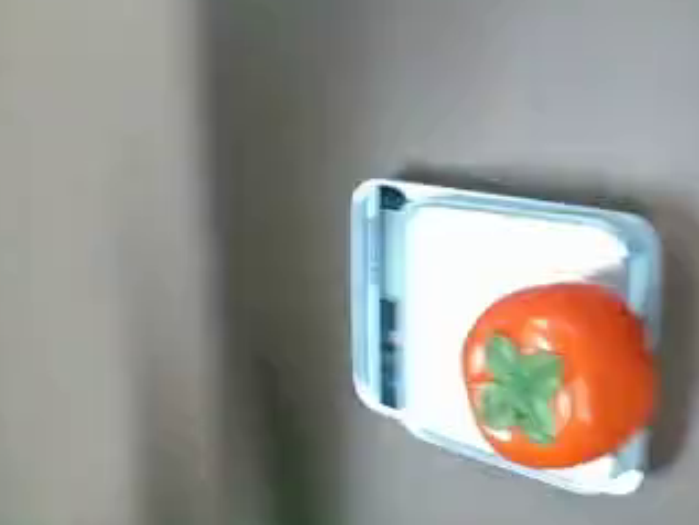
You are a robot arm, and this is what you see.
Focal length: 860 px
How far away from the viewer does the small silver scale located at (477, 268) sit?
43.8 centimetres
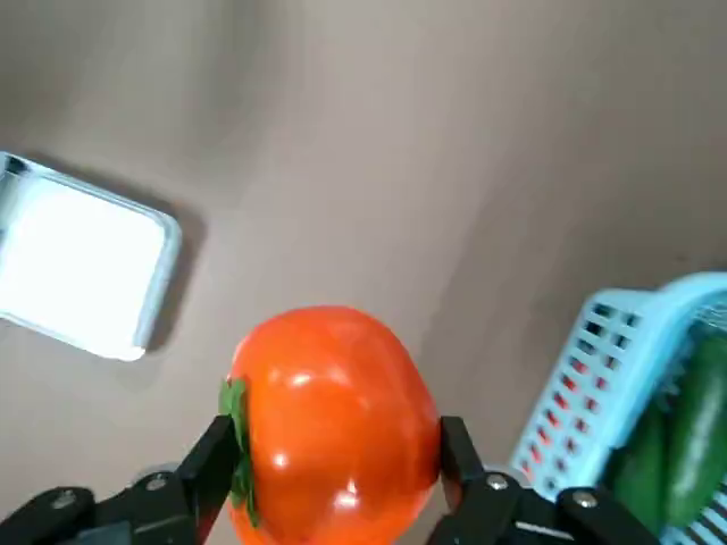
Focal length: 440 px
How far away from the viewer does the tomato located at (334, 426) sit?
12.0 centimetres
